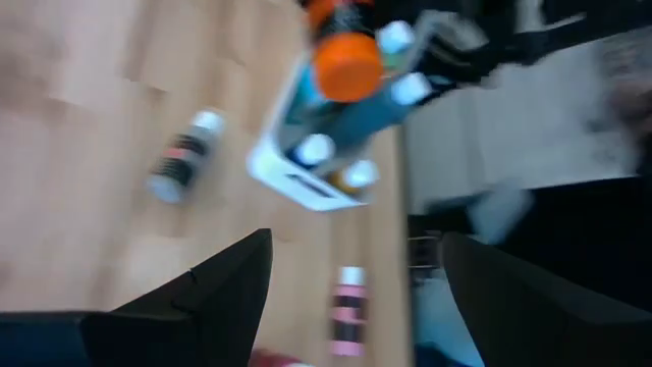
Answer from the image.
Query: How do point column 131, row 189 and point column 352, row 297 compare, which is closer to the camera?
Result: point column 131, row 189
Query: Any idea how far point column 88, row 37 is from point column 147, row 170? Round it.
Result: 14cm
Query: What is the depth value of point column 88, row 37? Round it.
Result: 32cm
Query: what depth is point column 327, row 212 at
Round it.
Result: 44cm
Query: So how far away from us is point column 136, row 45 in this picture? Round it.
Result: 35cm
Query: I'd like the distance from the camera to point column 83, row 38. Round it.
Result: 32cm
